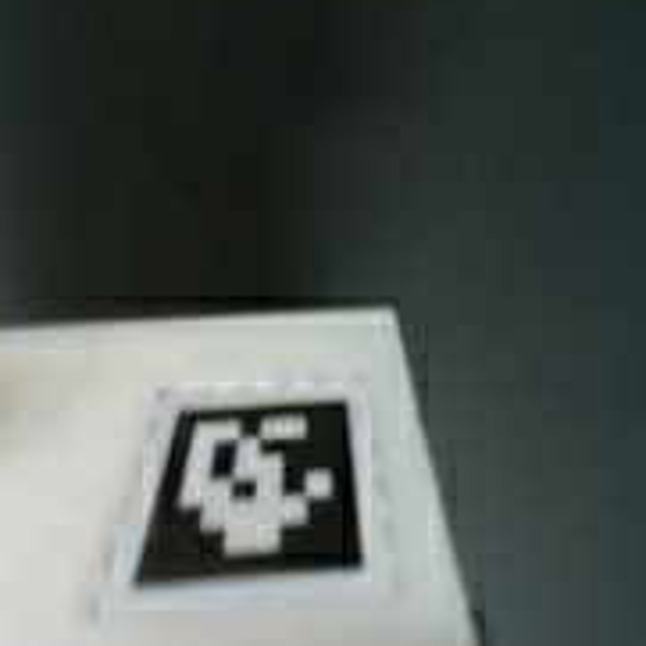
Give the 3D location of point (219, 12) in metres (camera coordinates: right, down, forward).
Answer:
(-0.022, -0.036, 0.119)

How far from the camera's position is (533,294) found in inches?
5.33

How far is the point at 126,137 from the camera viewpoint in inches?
4.84

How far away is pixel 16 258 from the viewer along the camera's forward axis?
0.417 ft

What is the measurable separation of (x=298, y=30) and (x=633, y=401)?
98mm

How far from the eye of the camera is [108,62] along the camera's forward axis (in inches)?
4.71

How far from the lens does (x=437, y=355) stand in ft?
0.450

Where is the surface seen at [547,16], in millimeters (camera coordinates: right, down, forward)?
(48, -37, 123)

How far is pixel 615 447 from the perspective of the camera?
0.475 feet

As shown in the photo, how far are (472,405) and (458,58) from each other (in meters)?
0.047

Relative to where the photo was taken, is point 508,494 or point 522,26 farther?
point 508,494

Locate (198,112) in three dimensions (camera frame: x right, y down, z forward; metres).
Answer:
(-0.027, -0.026, 0.123)

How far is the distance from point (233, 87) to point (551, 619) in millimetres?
115

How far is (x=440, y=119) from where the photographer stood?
12.6 centimetres

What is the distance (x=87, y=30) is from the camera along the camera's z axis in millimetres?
118

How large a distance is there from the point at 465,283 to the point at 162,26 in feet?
0.246

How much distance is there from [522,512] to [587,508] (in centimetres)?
1.7

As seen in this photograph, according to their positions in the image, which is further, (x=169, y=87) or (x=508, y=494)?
(x=508, y=494)

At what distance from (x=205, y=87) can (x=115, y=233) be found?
2.8cm

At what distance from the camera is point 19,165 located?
12.3 cm
